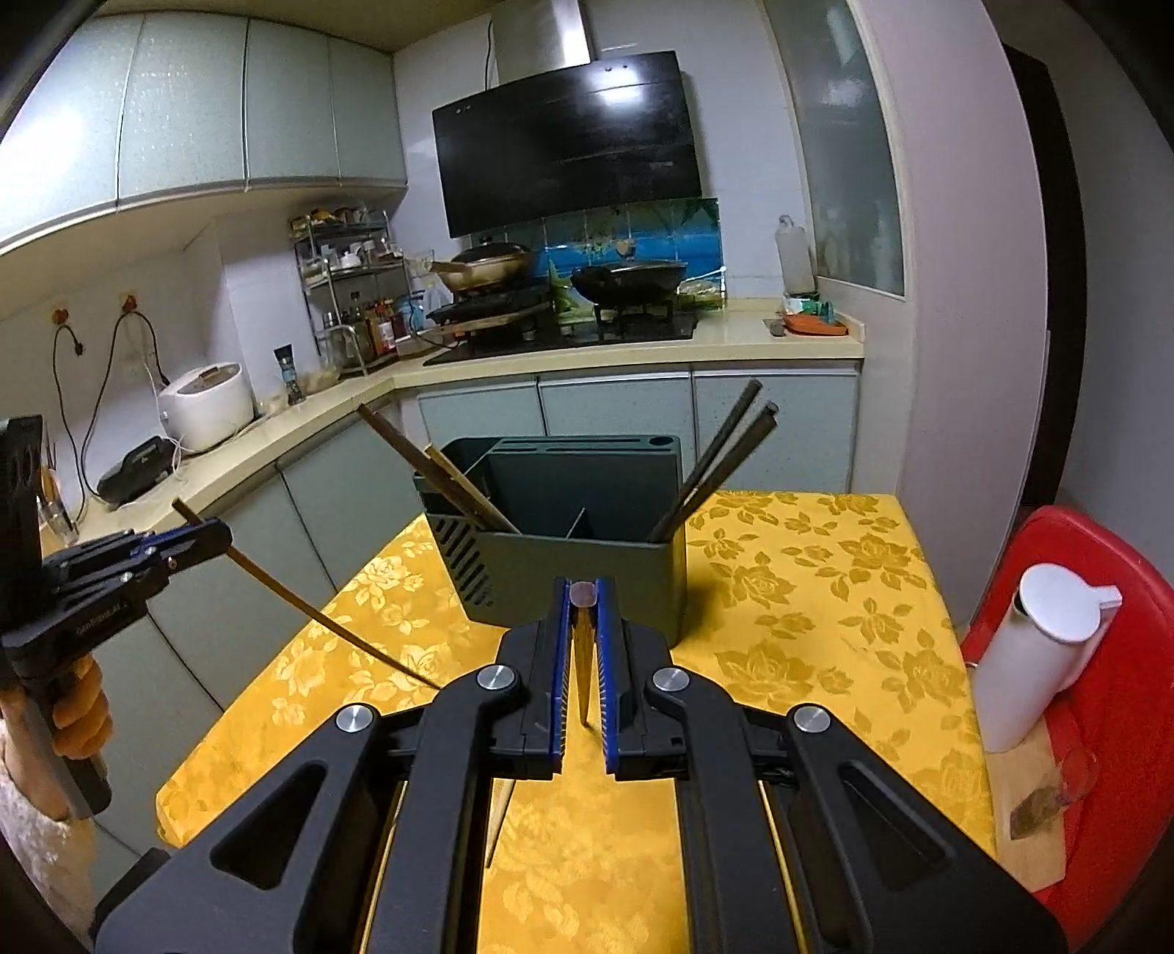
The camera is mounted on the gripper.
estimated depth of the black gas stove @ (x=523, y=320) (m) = 1.198
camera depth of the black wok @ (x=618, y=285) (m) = 1.031
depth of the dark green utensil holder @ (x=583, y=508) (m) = 0.361
